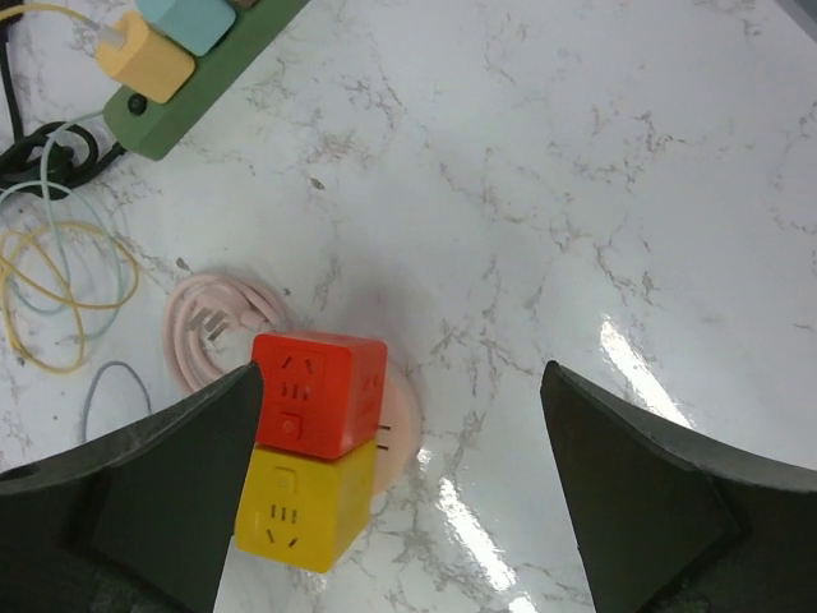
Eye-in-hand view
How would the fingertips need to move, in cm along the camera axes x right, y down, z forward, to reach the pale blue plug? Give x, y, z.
(-13.5, -20.5, 17.4)
